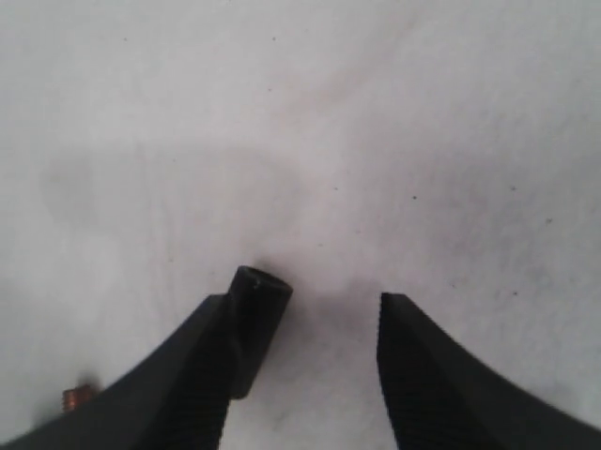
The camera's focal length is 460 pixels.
The scene depth at the black sleeve seen at (259,299) is 132 mm.
Pixel (29,28) sits deeper in the scene than pixel (219,250), by 29 mm.
In the real scene, pixel (197,16) and the black sleeve seen at (259,299) are separated by 101 mm, point to point.
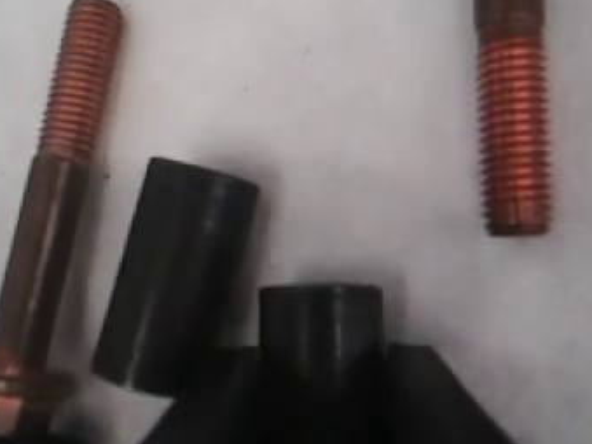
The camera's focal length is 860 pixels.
The scene depth at pixel (564,187) is 120 mm.
Pixel (27,135) sits deeper in the scene than pixel (545,142), by 39 mm.
In the real scene, pixel (545,142) and the black sleeve seen at (322,320) are separated by 39 mm, point to point.
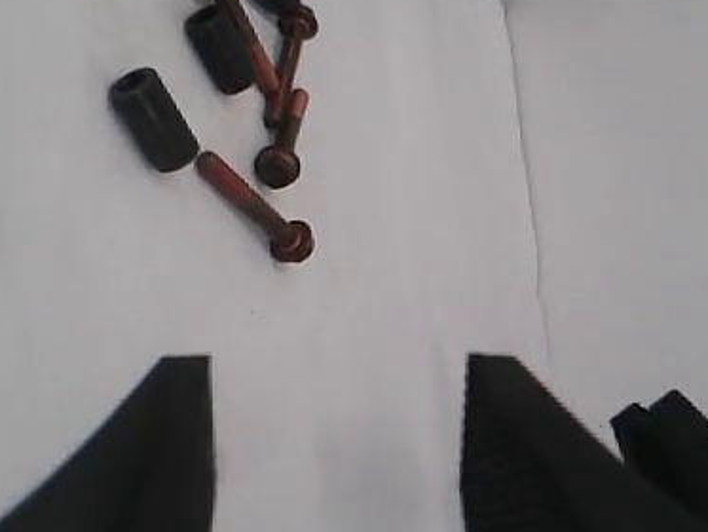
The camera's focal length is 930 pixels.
The scene depth at pixel (614,299) is 897 mm.
Pixel (429,21) sits deeper in the scene than pixel (120,105), by 411 mm.
In the real scene, pixel (137,227) and pixel (429,21) are separated by 464 mm, point to point.
